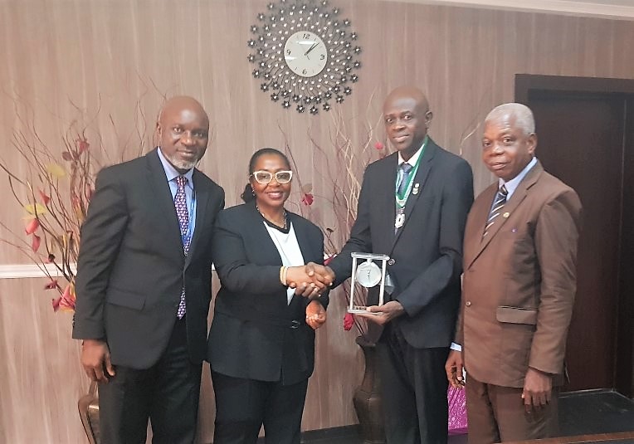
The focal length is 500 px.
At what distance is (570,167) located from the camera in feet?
10.6

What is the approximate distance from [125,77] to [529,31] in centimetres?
232

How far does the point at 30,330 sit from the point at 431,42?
2.66 metres

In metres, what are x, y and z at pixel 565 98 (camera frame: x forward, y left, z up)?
(3.18, -1.57, 0.78)

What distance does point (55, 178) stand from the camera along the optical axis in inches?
98.5

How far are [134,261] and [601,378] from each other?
3.20m

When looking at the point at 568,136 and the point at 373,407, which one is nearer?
the point at 373,407

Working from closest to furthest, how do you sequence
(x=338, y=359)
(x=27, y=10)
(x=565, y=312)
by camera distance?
(x=565, y=312)
(x=27, y=10)
(x=338, y=359)

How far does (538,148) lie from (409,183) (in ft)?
5.52

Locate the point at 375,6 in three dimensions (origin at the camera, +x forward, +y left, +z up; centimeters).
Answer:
(279, -32, 120)

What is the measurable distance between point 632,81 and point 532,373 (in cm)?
242

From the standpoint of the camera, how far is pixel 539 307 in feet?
5.21

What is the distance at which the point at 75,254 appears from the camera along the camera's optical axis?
2.40m

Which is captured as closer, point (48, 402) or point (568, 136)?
point (48, 402)

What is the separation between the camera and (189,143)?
1.75 metres

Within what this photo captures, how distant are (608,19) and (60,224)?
11.0ft

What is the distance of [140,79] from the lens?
254 cm

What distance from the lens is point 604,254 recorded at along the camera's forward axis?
3314 mm

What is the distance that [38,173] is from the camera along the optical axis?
2.49 metres

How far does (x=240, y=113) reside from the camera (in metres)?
2.67

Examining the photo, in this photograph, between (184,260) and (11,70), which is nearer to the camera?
(184,260)

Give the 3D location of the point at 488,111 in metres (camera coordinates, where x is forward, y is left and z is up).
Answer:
(2.98, -1.02, 0.65)

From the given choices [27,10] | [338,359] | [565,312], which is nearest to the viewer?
[565,312]
